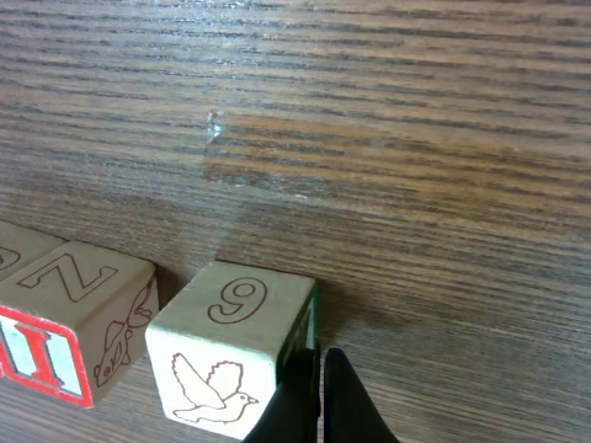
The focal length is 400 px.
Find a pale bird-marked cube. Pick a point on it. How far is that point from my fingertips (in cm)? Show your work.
Where the fingertips would meet: pixel (320, 367), depth ≈ 9.5 cm
Pale bird-marked cube: pixel (233, 325), depth ≈ 8.6 cm
Forward = object depth - fingertip depth = 8.6 - 9.5 = -0.9 cm
Right of the fingertips ≈ -1.9 cm
Down from the fingertips ≈ -1.2 cm
Total distance = √(forward² + right² + down²) = √((-0.9)² + (-1.9)² + (-1.2)²) = 2.4 cm
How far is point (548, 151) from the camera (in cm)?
7.5
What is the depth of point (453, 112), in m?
0.076
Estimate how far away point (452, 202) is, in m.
0.084
